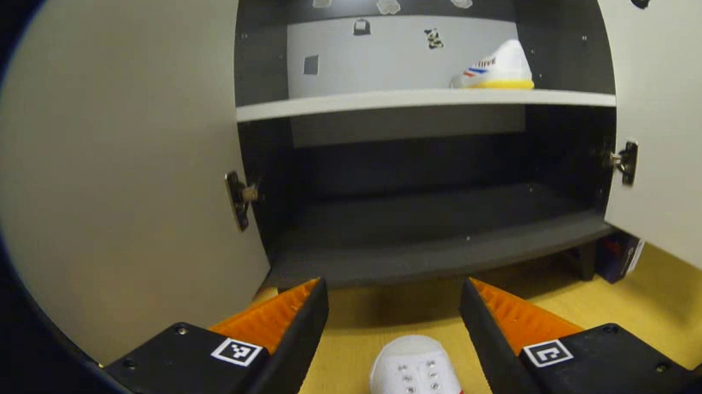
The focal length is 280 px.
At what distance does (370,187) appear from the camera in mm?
526

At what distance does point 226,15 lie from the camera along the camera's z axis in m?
0.180

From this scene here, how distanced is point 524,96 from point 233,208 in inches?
11.58

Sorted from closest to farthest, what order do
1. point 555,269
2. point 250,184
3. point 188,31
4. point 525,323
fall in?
point 525,323 → point 188,31 → point 250,184 → point 555,269

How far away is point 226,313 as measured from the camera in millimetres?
195

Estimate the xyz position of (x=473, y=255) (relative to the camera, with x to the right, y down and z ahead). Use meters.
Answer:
(0.130, 0.076, 0.274)

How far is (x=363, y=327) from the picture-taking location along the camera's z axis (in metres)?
0.346

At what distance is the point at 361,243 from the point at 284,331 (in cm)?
23.8

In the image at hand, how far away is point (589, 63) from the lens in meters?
0.233

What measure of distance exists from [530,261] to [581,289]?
0.396 ft

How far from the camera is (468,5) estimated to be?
385 millimetres

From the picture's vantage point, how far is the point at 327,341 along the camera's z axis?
0.324 m

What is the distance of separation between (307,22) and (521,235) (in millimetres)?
542

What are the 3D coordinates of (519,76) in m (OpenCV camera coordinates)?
(0.200, -0.163, 0.255)

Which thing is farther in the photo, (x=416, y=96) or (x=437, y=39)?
(x=437, y=39)

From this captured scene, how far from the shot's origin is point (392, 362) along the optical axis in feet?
0.821

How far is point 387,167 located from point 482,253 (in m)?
0.284

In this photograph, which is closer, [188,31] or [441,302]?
[188,31]

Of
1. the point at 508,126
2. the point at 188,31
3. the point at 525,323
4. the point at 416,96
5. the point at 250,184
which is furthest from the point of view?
the point at 508,126

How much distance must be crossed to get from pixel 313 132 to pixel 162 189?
0.373 meters

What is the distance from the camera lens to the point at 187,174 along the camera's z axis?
169mm

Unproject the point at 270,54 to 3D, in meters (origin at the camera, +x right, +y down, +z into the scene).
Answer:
(-0.135, -0.241, 0.360)

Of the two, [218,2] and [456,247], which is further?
[456,247]
